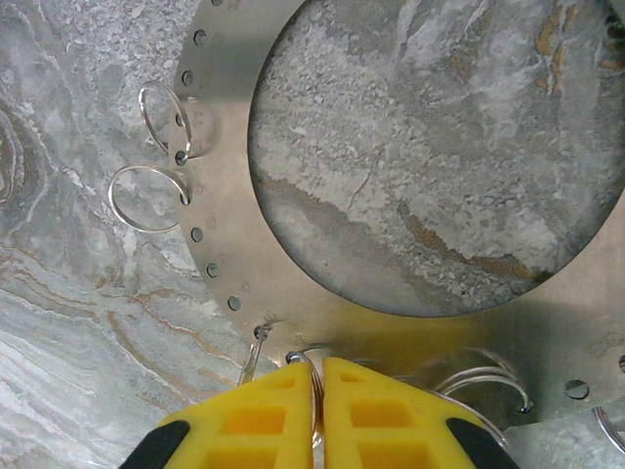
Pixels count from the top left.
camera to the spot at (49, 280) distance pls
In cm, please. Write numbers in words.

Fourteen centimetres

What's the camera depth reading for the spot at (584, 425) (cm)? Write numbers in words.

Eight centimetres

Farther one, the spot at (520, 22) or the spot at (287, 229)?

The spot at (287, 229)

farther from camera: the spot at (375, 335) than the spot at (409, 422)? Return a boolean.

True

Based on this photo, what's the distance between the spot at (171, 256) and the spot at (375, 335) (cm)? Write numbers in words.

Seven centimetres

